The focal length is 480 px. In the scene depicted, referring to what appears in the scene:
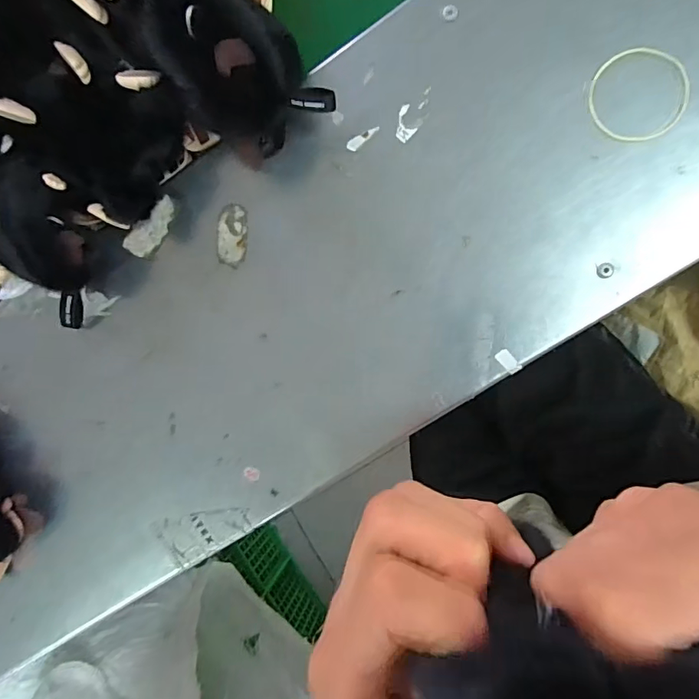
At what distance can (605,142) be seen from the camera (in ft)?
0.906

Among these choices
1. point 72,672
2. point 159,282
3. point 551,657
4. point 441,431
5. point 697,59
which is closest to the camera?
point 551,657

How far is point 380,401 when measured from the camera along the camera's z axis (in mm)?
323

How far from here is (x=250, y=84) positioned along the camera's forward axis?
0.267m

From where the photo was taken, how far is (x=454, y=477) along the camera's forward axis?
420mm

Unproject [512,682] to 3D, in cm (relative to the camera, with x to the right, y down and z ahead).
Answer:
(4.3, 8.8, 12.8)

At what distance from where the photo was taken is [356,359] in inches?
12.76

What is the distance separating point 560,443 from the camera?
39.2 centimetres

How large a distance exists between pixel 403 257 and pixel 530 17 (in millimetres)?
167

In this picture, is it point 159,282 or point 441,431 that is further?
point 441,431

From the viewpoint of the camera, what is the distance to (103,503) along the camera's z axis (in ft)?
1.207

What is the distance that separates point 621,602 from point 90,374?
0.365 m

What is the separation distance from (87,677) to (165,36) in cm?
63.7

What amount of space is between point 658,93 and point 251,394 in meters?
0.319

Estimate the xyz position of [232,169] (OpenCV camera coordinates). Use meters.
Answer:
(-0.080, -0.125, 0.329)

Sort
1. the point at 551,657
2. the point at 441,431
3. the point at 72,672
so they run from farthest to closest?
the point at 72,672, the point at 441,431, the point at 551,657

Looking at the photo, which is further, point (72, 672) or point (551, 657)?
point (72, 672)

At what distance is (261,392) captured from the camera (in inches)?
13.20

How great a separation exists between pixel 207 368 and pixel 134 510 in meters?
0.118

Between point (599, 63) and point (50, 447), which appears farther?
point (50, 447)

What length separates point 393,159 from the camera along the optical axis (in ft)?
1.000

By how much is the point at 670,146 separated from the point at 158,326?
1.164 feet

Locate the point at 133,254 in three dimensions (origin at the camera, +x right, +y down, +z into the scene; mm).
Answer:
(-155, -69, 350)
